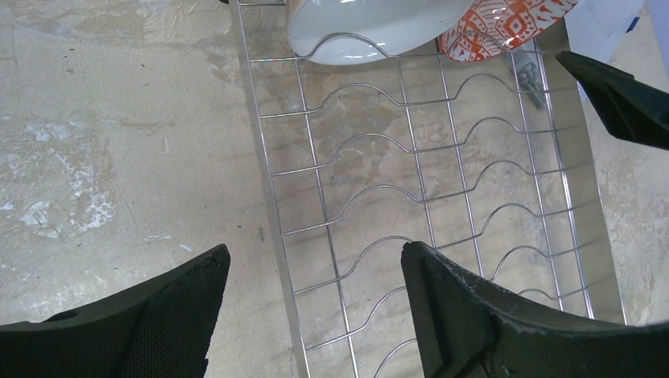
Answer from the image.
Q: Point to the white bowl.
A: (370, 27)
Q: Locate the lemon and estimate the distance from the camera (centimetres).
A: This image doesn't seem to have a lemon in it.
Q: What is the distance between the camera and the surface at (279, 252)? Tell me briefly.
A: The range from the camera to the surface at (279, 252) is 26.2 cm.
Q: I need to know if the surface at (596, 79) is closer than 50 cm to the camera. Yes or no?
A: Yes.
